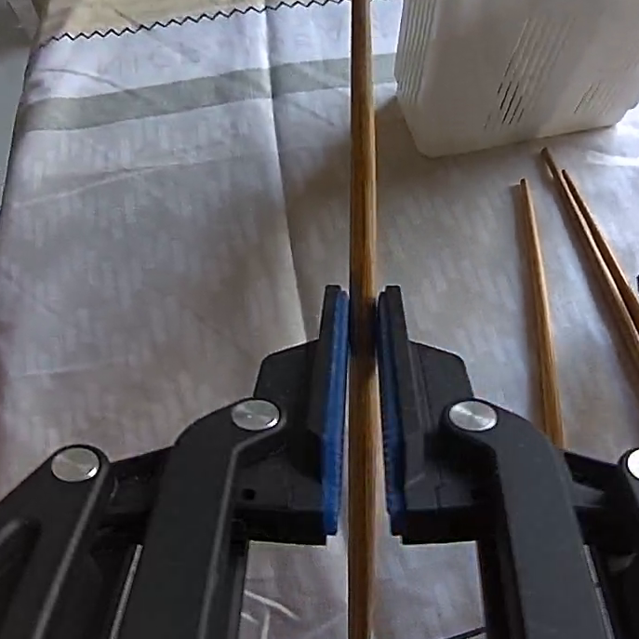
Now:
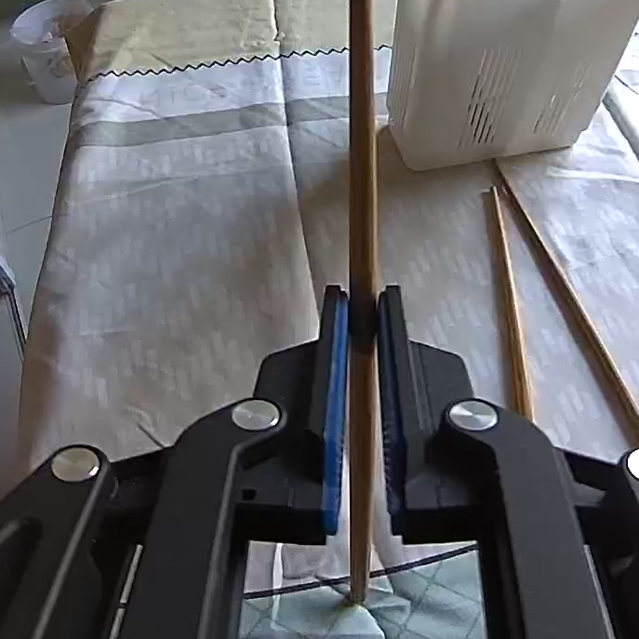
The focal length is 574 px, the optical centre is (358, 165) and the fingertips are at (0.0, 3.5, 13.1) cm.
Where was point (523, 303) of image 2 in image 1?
[559, 329]
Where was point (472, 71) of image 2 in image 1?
[508, 37]
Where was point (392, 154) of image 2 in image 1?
[400, 135]
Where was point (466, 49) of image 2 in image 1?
[502, 10]
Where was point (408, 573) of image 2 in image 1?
out of view
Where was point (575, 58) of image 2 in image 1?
[634, 25]
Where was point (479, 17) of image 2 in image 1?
out of view
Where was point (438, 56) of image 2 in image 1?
[465, 16]
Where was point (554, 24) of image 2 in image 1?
out of view
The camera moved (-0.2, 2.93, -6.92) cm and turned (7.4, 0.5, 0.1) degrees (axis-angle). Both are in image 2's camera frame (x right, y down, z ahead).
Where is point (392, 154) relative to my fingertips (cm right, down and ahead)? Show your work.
Match in image 1: (400, 135)
Lens distortion: small
Without the rotation = (400, 135) rotated by (-7.4, -0.5, -0.1) degrees = (395, 209)
Parallax in y = 209 − 154 = 55 px
Pixels from centre = 209 − 165 = 44 px
Depth = (focal length × move down − pixels from centre × move ahead) / parallax = (574 × 2.93 − 44 × (-6.92)) / 55 = (1681.82 − (-304.48)) / 55 = 1986.3 / 55 = 36.1 cm
Right of the camera = (x − centre x) × depth / focal length = (392 − 358) × 36.1 / 574 = 2.1 cm
Down from the camera = (y − centre y) × depth / focal length = (154 − 165) × 36.1 / 574 = -0.7 cm
Offset = (right, down, depth) − fingertips = (2.1, -0.7, 36.1) − (0.0, 3.5, 13.1) = (2.1, -4.2, 23.0) cm
Between the fingers? no
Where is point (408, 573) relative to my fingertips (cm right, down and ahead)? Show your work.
Match in image 1: out of view, so can't triangulate
Depth ≈ 19.9 cm
Right of the camera ≈ 2.1 cm
Down from the camera ≈ 17.5 cm
Offset = (right, down, depth) − fingertips = (2.1, 17.5, 19.9) − (0.0, 3.5, 13.1) = (2.1, 14.0, 6.8) cm
Between the fingers? no
